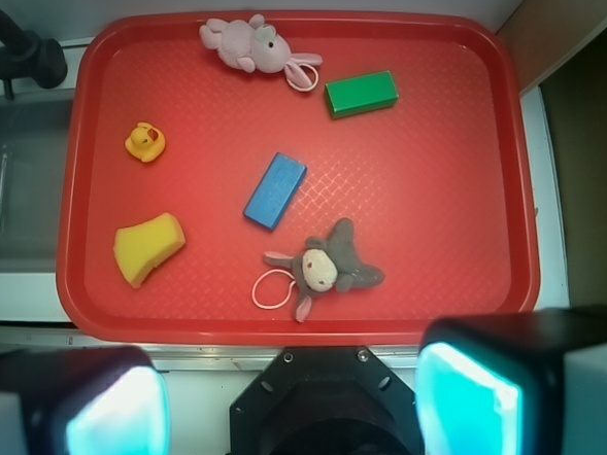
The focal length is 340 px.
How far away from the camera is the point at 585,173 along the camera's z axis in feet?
0.92

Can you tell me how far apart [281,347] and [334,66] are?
248 millimetres

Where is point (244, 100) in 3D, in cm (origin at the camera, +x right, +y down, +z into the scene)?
(-5.2, -11.3, 30.0)

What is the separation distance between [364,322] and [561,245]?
0.656 ft

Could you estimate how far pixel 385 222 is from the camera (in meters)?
0.29

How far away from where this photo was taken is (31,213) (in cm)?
30.4

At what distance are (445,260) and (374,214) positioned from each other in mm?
72

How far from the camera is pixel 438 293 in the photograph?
0.927 feet

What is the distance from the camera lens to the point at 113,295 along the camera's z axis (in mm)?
279

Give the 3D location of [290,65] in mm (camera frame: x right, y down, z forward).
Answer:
(-11, -140, 291)

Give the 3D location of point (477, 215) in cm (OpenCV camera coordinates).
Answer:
(15.1, -1.0, 29.3)

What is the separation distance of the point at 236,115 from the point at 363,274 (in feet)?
0.57

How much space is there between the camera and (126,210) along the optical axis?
0.948 feet

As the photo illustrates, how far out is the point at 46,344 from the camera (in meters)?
0.28

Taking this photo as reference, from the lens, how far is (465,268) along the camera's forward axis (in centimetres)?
28.7

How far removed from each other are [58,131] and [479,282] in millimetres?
413

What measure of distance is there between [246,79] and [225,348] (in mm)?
235

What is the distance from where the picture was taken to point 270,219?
0.28m
